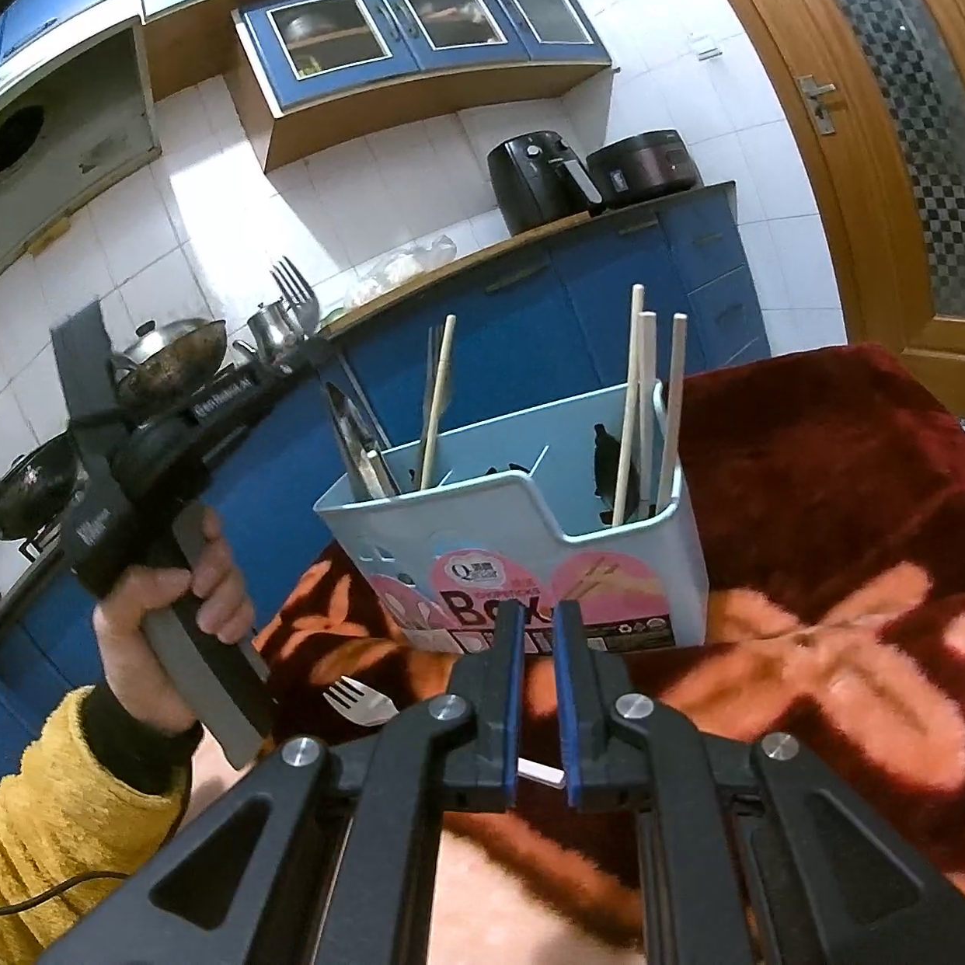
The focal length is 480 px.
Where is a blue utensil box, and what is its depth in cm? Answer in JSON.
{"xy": [443, 552], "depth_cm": 21.9}
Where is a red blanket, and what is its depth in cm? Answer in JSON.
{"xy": [891, 615], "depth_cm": 16.9}
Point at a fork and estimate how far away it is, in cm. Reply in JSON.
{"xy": [352, 700], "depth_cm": 26.2}
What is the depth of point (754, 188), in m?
1.095
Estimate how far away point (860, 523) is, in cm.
21.7
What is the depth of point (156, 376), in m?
0.618
